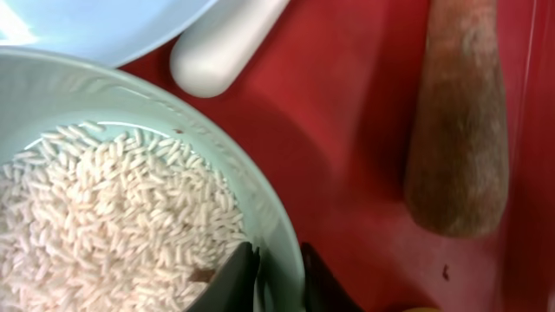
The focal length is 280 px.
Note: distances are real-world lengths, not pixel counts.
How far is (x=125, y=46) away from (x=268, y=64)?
0.155 ft

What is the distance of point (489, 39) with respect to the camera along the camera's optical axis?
0.308ft

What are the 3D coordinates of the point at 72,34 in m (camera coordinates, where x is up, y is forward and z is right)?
(0.038, 0.087, -0.064)

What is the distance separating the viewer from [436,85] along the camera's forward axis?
0.323 ft

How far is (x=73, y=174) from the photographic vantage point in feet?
0.298

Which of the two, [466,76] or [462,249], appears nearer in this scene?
[466,76]

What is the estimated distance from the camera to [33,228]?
90mm

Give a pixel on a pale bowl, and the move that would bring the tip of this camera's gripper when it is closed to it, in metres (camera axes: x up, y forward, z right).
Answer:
[259, 191], offset (0.023, -0.006, -0.005)

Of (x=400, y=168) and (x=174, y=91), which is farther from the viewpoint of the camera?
(x=400, y=168)

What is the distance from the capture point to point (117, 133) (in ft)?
0.300

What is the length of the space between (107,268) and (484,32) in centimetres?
15.0

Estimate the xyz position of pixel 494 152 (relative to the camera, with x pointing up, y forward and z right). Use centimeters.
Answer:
(0.1, 9.5, 7.4)

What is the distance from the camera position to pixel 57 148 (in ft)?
0.293

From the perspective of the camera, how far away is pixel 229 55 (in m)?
0.093

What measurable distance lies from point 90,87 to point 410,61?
115mm

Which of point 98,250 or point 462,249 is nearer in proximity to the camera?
point 98,250

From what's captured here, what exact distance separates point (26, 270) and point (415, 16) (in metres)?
0.167

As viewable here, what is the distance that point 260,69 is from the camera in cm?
10.5
